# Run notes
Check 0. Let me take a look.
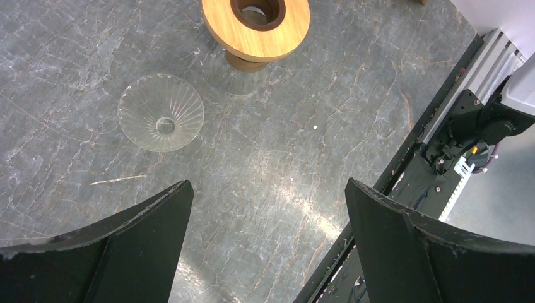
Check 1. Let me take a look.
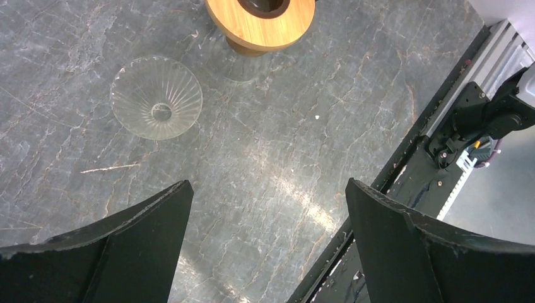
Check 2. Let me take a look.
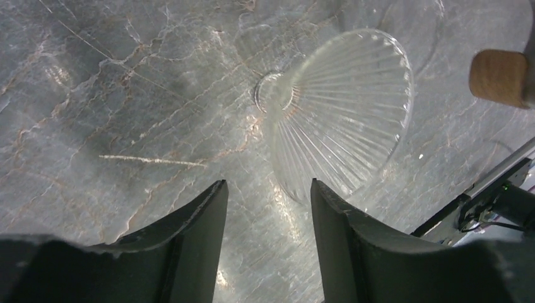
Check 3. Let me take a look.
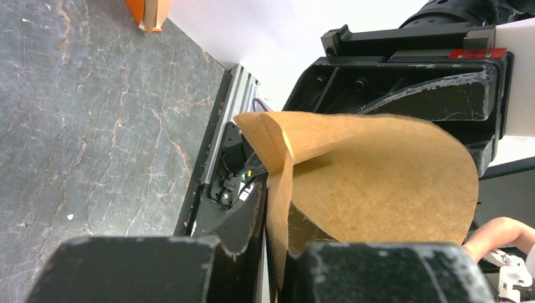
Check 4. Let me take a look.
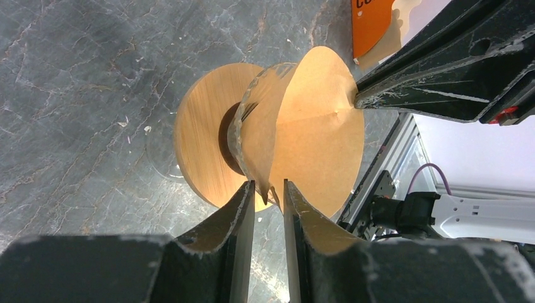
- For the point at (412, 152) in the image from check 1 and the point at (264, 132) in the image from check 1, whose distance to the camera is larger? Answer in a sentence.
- I'd go with the point at (412, 152) in the image from check 1.
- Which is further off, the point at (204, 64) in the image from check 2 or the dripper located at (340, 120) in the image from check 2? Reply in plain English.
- Looks like the dripper located at (340, 120) in the image from check 2.
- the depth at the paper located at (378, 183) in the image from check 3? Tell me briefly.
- Looks like 5.2 in.
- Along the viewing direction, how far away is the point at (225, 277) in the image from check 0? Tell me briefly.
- The depth is 15.5 in.
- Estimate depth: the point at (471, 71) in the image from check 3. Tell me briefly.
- Depth: 4.5 in.
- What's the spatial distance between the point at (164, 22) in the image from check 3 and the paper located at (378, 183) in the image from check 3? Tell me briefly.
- approx 24.5 in
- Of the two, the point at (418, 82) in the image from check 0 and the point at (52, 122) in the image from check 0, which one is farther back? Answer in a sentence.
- The point at (418, 82) in the image from check 0 sits farther back.
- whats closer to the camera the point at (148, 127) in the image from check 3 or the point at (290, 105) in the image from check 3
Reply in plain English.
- Should be the point at (290, 105) in the image from check 3.
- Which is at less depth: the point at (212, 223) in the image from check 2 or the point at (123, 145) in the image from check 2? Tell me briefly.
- It's the point at (212, 223) in the image from check 2.
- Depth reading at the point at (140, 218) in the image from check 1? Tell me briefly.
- It's about 3.6 in away.
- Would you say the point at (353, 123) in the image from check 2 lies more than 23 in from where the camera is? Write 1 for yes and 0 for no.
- 0
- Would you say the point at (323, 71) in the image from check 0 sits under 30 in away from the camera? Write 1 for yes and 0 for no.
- 1
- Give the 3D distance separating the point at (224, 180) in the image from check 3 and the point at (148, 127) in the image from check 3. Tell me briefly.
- About 7.2 in.
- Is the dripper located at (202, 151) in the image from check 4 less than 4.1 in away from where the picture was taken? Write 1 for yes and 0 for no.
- 0
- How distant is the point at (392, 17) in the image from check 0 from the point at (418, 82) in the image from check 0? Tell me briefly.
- My estimate is 5.7 in.
